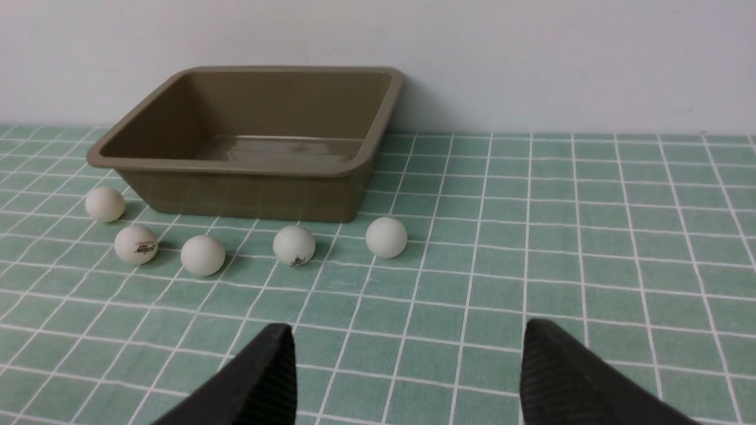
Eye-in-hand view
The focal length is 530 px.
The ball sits 50.0 centimeters from the camera.
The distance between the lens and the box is 51.1 centimeters.
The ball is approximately 4.0 centimeters in width.
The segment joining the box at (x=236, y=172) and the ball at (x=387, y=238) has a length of 15.7 centimeters.
